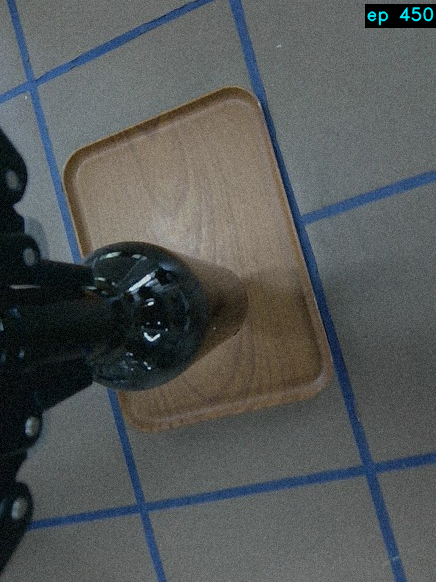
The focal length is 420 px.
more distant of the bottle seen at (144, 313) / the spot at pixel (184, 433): spot at pixel (184, 433)
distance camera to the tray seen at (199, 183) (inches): 17.0
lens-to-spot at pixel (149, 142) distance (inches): 17.4
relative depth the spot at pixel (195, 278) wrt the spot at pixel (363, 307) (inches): -6.9
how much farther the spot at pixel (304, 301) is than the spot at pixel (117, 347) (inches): 9.2
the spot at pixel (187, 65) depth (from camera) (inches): 16.9
